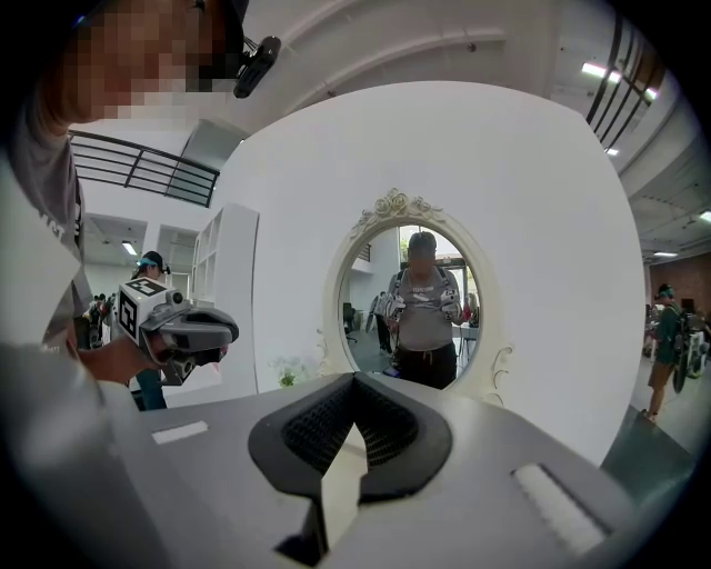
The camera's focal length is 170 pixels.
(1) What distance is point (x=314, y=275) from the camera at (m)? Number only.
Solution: 0.697
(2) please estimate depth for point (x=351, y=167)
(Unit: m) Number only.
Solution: 0.627
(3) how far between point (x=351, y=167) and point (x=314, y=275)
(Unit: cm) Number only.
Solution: 48.9
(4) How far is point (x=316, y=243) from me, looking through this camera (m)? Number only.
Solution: 0.704
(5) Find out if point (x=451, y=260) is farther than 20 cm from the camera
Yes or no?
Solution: Yes.
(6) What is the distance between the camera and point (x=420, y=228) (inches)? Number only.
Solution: 19.2
